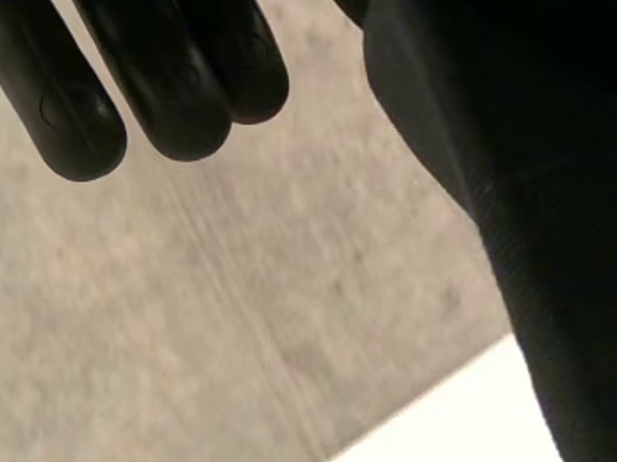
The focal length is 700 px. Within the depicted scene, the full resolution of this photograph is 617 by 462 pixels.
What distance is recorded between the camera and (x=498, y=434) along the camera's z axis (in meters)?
0.643

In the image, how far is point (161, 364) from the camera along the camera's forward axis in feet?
2.273

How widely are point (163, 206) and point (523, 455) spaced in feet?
1.289

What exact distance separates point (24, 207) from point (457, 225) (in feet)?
1.541

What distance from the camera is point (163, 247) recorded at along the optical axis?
2.282ft

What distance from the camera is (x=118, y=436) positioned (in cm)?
67.7

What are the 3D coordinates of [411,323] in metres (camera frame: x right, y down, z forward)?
(0.112, 0.100, 0.791)

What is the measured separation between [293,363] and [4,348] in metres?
0.284

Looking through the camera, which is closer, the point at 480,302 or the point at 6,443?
the point at 6,443

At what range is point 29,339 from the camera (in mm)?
649

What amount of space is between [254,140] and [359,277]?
7.37 inches

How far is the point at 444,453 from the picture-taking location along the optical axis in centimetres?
65.4

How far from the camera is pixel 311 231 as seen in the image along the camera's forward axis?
75.2 cm

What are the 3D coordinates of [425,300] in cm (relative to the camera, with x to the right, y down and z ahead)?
(12.9, 7.6, 79.8)

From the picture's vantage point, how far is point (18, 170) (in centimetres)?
64.8

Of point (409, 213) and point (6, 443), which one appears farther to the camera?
point (409, 213)

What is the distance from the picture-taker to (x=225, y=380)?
715 millimetres

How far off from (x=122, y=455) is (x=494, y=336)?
429mm

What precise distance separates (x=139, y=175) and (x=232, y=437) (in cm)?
27.8

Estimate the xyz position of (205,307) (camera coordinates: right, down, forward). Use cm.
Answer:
(-10.4, 7.6, 71.0)
